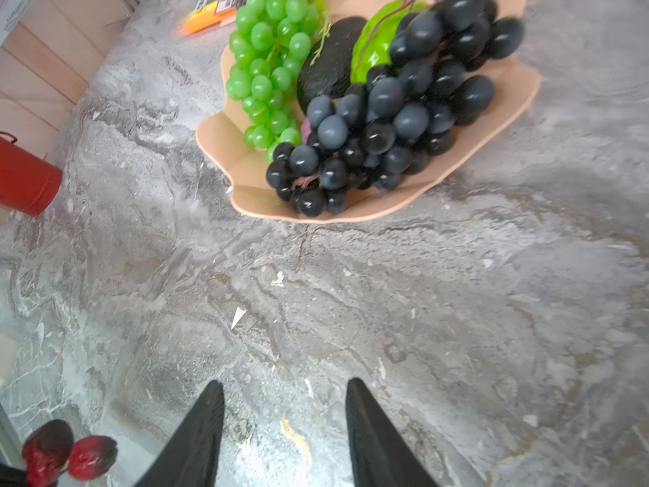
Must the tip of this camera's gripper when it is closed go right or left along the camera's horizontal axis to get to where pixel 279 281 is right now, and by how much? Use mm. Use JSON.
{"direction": "left", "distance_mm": 25}

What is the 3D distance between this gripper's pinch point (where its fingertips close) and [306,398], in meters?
0.124

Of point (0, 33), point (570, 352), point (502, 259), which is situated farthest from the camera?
point (0, 33)

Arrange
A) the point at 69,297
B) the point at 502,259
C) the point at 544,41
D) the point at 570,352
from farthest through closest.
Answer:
the point at 69,297, the point at 544,41, the point at 502,259, the point at 570,352

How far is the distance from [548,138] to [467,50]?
0.364ft

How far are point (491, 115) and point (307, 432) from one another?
0.742ft

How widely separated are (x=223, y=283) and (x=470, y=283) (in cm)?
20.3

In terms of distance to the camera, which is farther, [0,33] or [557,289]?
[0,33]

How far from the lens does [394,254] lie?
0.730ft

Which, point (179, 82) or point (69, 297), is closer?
point (69, 297)

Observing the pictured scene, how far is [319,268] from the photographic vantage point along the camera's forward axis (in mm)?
234

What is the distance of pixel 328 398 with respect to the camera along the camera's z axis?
20.0 cm

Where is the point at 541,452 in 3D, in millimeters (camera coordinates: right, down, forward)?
(114, 105, 169)

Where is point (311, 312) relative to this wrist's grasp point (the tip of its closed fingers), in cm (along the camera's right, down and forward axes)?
(0.4, 0.3, 13.0)

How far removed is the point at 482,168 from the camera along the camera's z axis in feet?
0.746

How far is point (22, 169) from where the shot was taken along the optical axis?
355mm

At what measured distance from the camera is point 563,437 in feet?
0.557

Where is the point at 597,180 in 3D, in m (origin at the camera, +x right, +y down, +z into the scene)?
(0.173, -0.039, 0.206)

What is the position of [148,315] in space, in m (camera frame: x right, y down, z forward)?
(-0.187, 0.071, 0.264)

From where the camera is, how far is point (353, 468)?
0.095 metres

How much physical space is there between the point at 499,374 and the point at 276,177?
0.178 metres

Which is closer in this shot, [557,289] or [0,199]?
[557,289]

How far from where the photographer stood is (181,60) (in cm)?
40.6

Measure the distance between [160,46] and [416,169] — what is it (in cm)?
51.9

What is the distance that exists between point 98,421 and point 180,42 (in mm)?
524

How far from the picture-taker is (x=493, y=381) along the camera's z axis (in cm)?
18.4

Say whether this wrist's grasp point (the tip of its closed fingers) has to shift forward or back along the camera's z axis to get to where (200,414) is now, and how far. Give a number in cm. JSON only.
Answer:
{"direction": "back", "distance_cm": 2.2}
